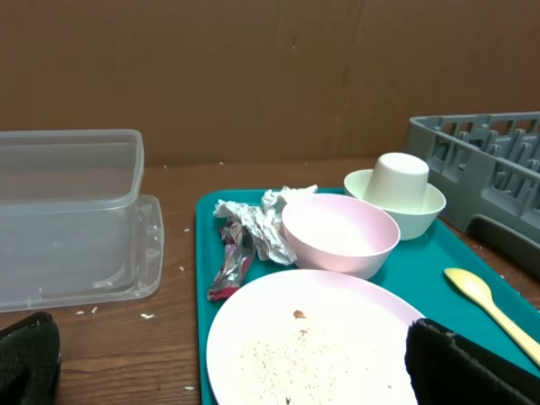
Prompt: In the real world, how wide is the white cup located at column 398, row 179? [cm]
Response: 6.1 centimetres.

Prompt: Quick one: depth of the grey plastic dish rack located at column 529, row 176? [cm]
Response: 38.7 centimetres.

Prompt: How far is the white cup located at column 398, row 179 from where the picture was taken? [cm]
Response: 41.6 centimetres.

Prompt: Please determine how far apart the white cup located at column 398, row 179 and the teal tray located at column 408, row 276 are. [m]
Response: 0.109 metres.

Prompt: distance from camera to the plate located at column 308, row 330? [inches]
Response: 12.0 inches.

